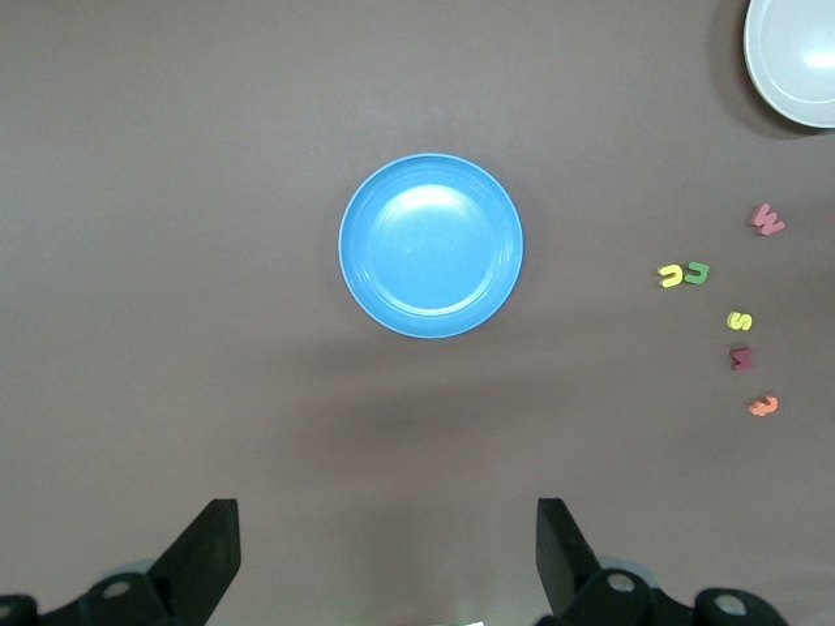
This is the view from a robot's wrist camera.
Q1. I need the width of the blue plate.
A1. It measures about 7.7 in.

